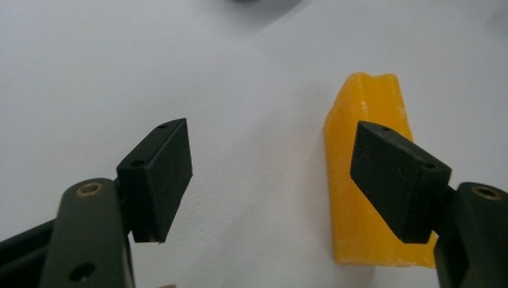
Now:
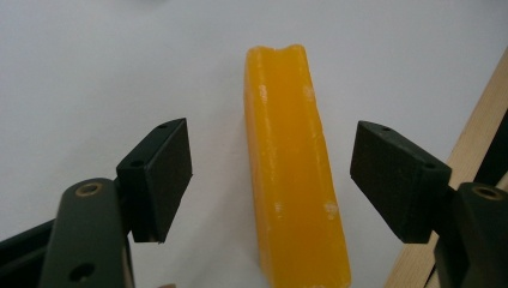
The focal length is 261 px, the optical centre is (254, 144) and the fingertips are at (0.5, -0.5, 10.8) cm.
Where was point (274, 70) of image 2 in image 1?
[372, 91]
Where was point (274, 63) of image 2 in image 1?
[372, 86]
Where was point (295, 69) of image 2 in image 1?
[389, 92]
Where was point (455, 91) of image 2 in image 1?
out of view
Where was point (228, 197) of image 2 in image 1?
[306, 196]
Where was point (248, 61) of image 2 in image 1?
[350, 83]
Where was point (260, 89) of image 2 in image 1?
[362, 104]
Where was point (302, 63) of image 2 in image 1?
[395, 88]
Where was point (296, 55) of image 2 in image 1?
[390, 82]
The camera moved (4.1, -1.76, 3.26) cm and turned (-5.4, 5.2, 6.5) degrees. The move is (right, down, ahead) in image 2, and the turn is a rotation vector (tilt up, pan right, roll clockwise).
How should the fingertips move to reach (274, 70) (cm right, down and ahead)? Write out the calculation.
Same point in image 1: (372, 91)
Lens distortion: small
With the camera's turn undone = (372, 91) rotated by (5.4, -5.2, -6.5) degrees = (339, 55)
Disparity in x = 339 − 274 = 65 px
Pixels from centre = 339 − 254 = 85 px
Depth = (focal length × move right − pixels from centre × move ahead) / disparity = (261 × 4.1 − 85 × 3.26) / 65 = (1070.1 − 277.1) / 65 = 793 / 65 = 12.2 cm
Right of the camera = (x − centre x) × depth / focal length = (274 − 254) × 12.2 / 261 = 0.9 cm
Down from the camera = (y − centre y) × depth / focal length = (70 − 144) × 12.2 / 261 = -3.5 cm
From the fingertips = (right, down, depth) − fingertips = (0.9, -3.5, 12.2) − (0.5, -0.5, 10.8) = (0.4, -3.0, 1.4) cm
Between the fingers? no
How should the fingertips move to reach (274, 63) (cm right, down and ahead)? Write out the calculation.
Same point in image 1: (372, 86)
Lens distortion: small
With the camera's turn undone = (372, 86) rotated by (5.4, -5.2, -6.5) degrees = (339, 50)
Disparity in x = 339 − 274 = 65 px
Pixels from centre = 339 − 254 = 85 px
Depth = (focal length × move right − pixels from centre × move ahead) / disparity = (261 × 4.1 − 85 × 3.26) / 65 = (1070.1 − 277.1) / 65 = 793 / 65 = 12.2 cm
Right of the camera = (x − centre x) × depth / focal length = (274 − 254) × 12.2 / 261 = 0.9 cm
Down from the camera = (y − centre y) × depth / focal length = (63 − 144) × 12.2 / 261 = -3.8 cm
From the fingertips = (right, down, depth) − fingertips = (0.9, -3.8, 12.2) − (0.5, -0.5, 10.8) = (0.4, -3.3, 1.4) cm
Between the fingers? no
